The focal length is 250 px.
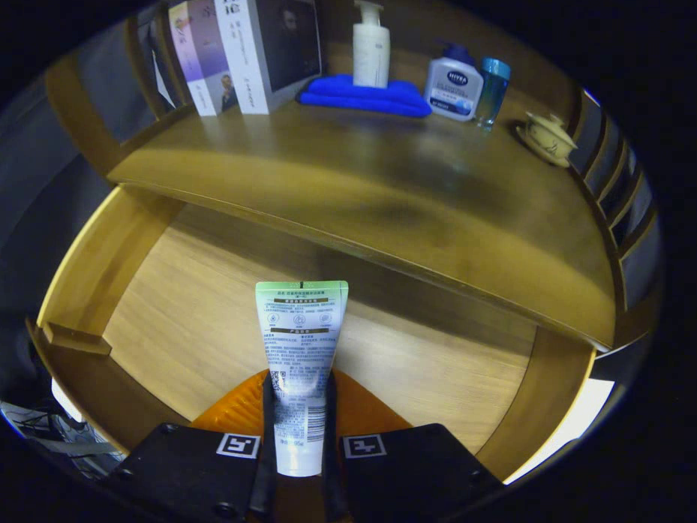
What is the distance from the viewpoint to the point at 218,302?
0.741 ft

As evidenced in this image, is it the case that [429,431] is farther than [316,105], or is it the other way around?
[316,105]

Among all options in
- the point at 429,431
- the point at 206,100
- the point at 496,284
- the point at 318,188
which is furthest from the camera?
the point at 206,100

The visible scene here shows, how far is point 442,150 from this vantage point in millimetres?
191

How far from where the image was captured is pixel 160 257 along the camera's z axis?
24.4cm

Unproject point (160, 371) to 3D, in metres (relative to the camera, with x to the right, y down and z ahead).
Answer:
(-0.191, 0.131, 0.175)

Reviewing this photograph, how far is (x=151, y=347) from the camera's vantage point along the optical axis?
18.6 centimetres

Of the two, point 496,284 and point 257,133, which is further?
point 257,133

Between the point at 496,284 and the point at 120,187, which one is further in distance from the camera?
the point at 120,187

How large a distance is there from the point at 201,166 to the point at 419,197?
169 millimetres

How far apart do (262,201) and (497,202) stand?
0.17m

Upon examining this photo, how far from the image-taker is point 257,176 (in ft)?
0.51

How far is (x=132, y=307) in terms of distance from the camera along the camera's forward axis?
205 millimetres

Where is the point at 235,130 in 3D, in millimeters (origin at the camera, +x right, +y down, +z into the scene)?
(-101, -151, 189)

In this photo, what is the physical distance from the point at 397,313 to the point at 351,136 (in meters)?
0.19

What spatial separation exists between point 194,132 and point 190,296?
21.1 centimetres

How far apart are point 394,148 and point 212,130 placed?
7.10 inches

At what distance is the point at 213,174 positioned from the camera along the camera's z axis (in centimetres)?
15.6

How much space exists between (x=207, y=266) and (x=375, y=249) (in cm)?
20.7

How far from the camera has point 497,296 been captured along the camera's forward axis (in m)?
0.12

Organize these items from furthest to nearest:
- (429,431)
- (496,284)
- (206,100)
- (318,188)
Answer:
1. (206,100)
2. (318,188)
3. (496,284)
4. (429,431)

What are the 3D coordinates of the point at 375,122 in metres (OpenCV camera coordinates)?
(0.033, -0.156, 0.206)

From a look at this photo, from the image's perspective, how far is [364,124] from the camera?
201 mm
